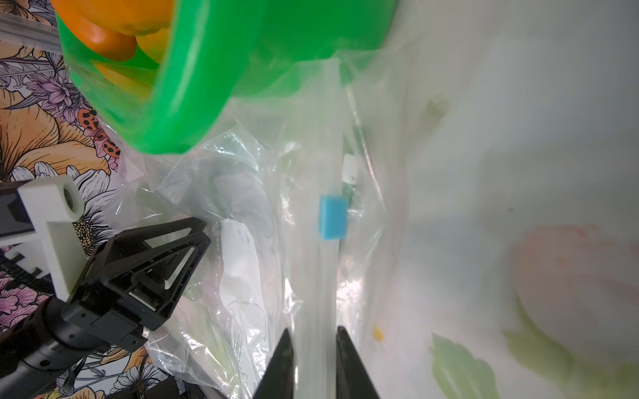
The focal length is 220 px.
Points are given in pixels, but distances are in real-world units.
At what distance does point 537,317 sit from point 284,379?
0.319 feet

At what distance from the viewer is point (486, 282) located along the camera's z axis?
95 mm

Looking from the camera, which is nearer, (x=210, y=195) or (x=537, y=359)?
(x=537, y=359)

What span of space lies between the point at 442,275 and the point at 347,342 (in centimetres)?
5.6

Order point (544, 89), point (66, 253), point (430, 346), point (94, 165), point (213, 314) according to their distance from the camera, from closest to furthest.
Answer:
1. point (544, 89)
2. point (430, 346)
3. point (66, 253)
4. point (213, 314)
5. point (94, 165)

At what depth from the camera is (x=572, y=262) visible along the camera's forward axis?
0.256 ft

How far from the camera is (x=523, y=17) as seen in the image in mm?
79

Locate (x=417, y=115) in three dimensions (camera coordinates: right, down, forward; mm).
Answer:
(48, -40, 102)

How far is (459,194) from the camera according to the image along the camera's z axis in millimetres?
98

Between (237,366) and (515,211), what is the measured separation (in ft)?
0.918

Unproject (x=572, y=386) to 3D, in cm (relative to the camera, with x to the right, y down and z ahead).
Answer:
(9.5, 6.1, 8.2)

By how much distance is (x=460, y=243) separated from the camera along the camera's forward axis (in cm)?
10.0

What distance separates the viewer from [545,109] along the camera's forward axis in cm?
7.8

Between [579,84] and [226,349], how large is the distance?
31.9cm

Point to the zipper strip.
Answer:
(319, 283)

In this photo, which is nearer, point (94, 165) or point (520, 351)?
point (520, 351)

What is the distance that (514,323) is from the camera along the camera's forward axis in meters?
0.091

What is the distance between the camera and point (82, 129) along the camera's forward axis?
57.7 cm
